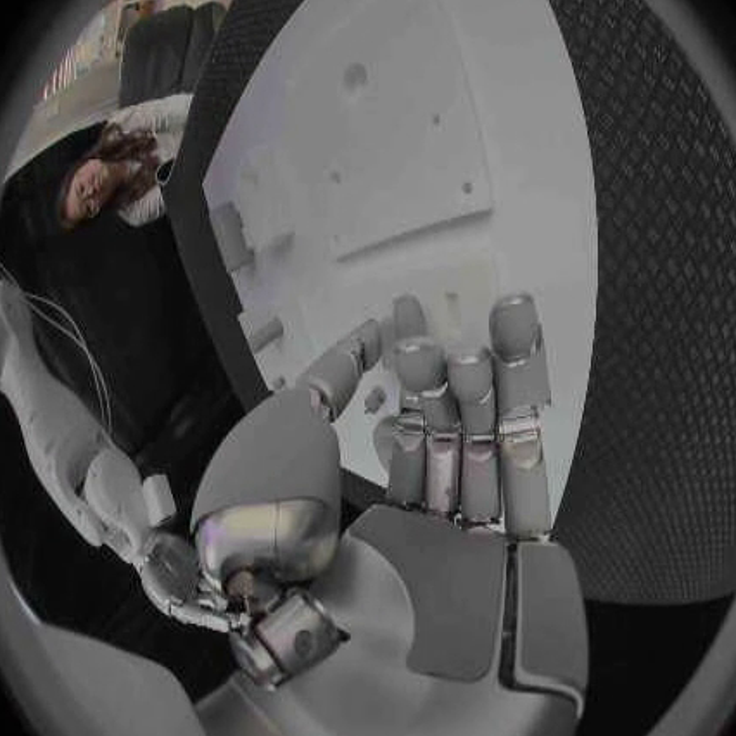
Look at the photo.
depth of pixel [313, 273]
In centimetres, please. Estimated at 19.0 centimetres.
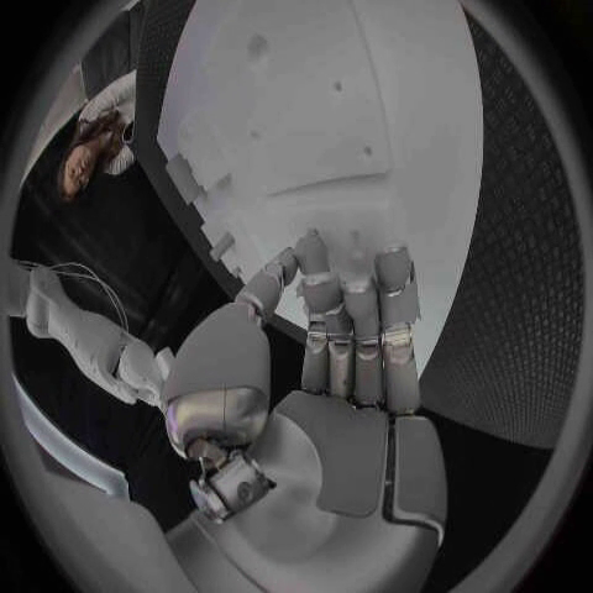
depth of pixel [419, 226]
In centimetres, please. Estimated at 8.7 centimetres.
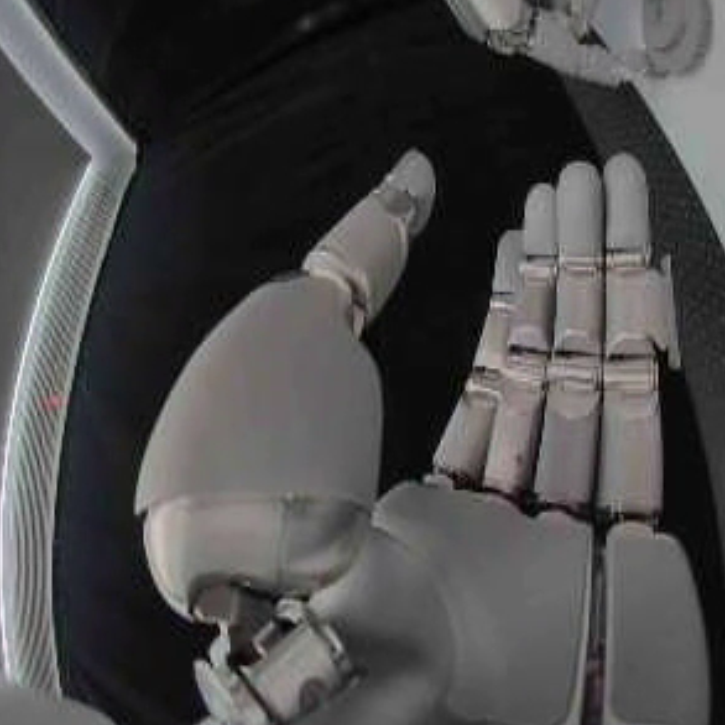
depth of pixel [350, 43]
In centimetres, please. Estimated at 118.1 centimetres.
